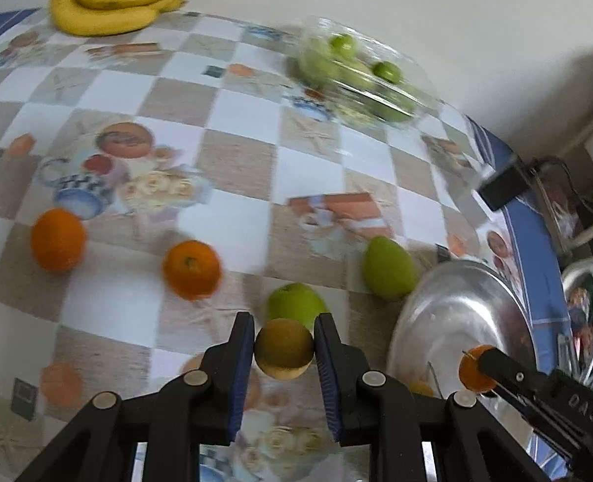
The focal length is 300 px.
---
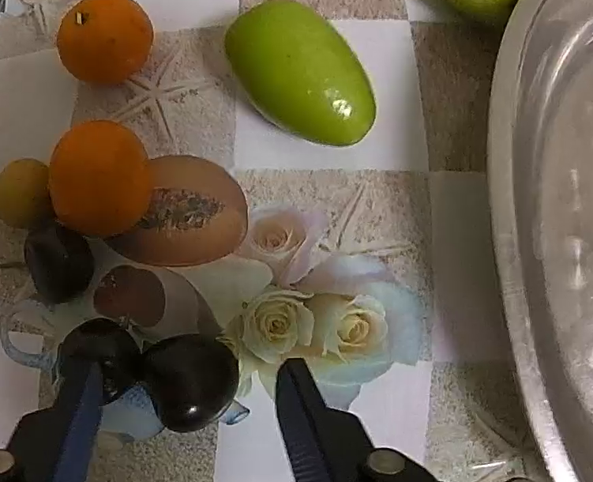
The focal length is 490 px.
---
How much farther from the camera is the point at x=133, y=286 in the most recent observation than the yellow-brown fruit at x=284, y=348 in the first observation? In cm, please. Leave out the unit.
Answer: 4.6
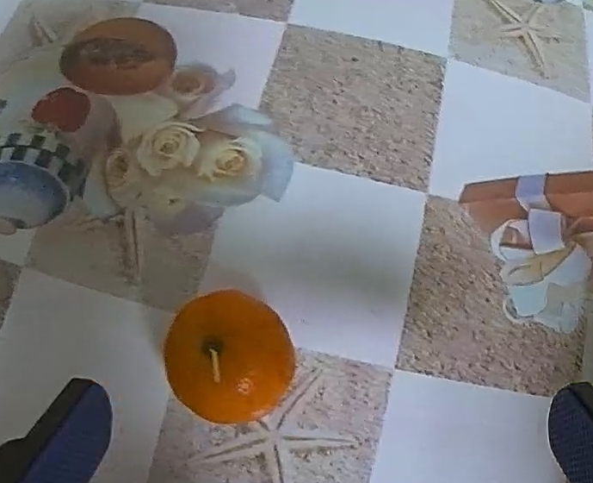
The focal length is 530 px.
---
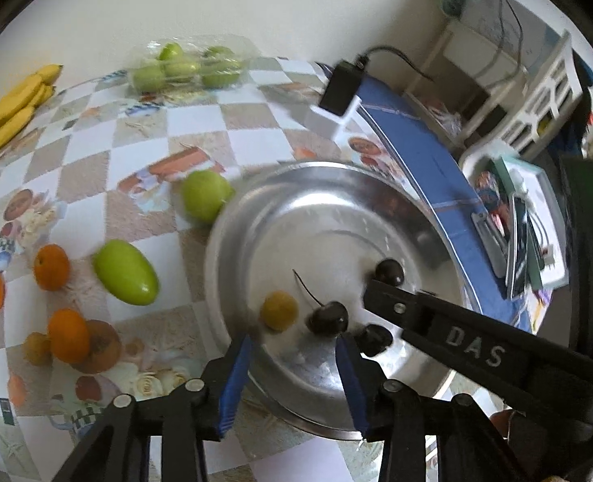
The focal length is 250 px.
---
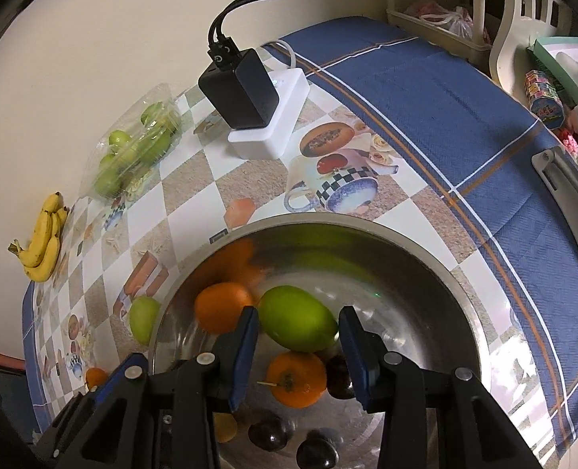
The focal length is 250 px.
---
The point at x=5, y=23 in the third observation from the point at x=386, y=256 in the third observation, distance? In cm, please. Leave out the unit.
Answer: 20.2
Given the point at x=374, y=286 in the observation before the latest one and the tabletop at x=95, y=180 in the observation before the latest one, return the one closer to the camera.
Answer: point at x=374, y=286 in the observation before the latest one
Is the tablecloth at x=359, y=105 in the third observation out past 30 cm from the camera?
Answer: No
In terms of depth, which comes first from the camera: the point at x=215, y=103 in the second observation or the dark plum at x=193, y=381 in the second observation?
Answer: dark plum at x=193, y=381 in the second observation
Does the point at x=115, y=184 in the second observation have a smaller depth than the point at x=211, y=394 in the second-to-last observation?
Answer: No
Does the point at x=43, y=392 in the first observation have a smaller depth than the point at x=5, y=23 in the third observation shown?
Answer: Yes
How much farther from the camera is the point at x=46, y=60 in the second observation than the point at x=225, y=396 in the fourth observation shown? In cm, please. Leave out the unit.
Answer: 10.9
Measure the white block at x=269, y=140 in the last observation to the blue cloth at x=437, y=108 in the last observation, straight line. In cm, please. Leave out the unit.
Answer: 17.0
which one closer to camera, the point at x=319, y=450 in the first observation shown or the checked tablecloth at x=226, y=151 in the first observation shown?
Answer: point at x=319, y=450 in the first observation shown
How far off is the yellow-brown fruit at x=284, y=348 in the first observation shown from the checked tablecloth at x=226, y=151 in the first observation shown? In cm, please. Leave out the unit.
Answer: 18.4
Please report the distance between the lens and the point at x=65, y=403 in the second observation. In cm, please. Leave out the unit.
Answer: 8.7
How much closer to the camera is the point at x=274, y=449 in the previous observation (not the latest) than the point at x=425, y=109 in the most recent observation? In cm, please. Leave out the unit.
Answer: 6.4
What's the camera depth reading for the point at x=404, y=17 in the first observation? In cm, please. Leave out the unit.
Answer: 34.9
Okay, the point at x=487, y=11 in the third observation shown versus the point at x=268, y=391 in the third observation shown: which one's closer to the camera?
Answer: point at x=268, y=391 in the third observation shown
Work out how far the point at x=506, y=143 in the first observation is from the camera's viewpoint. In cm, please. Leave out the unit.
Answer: 53.7
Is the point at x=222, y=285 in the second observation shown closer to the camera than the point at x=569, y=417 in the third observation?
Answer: No
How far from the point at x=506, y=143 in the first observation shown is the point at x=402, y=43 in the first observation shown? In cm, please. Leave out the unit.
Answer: 34.9
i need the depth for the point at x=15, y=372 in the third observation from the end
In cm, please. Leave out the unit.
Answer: 15.8
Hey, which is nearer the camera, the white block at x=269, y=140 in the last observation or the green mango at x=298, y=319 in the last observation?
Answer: green mango
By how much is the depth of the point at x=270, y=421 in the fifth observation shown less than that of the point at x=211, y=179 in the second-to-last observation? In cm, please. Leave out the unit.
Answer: 5.1
